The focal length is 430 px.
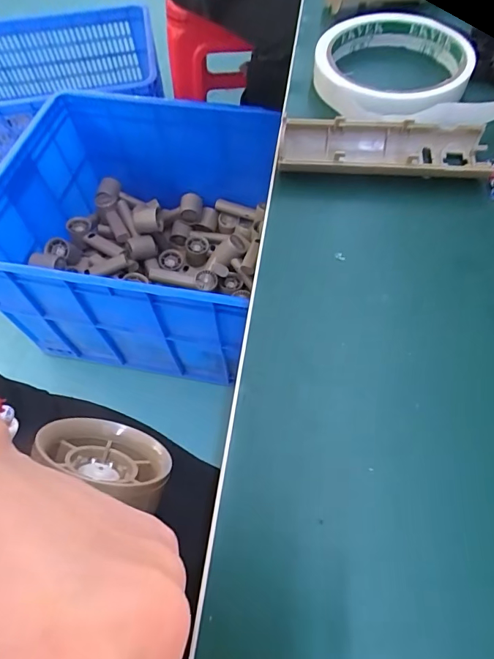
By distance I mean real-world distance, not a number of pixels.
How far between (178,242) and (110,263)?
6.94 inches

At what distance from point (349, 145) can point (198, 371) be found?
0.722 m

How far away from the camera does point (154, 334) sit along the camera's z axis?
0.790m

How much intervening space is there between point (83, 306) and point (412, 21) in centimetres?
62.1

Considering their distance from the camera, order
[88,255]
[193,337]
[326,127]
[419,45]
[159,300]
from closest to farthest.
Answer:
[326,127], [419,45], [159,300], [193,337], [88,255]

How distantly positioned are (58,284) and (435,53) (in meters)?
0.600

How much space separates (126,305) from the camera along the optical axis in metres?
0.707

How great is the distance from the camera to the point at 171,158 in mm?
948

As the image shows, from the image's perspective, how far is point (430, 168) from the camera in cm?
21.5

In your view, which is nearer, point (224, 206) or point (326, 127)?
point (326, 127)

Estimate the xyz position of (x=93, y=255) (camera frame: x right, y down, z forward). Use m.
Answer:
(-0.340, -0.165, 0.947)

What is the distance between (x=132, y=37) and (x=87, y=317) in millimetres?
787

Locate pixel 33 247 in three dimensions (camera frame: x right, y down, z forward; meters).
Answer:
(-0.444, -0.170, 0.889)

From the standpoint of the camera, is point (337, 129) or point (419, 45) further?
point (419, 45)

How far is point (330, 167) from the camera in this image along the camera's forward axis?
0.218m

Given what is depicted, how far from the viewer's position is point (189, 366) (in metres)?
0.902

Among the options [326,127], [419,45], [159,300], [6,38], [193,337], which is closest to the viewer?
[326,127]

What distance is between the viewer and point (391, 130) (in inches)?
8.97

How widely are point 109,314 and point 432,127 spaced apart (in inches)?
24.67

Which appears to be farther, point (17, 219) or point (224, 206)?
point (224, 206)

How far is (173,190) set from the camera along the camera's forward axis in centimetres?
101.0

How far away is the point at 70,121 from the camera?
895 mm

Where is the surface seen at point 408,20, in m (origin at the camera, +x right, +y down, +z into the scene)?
(0.105, -0.202, 0.279)
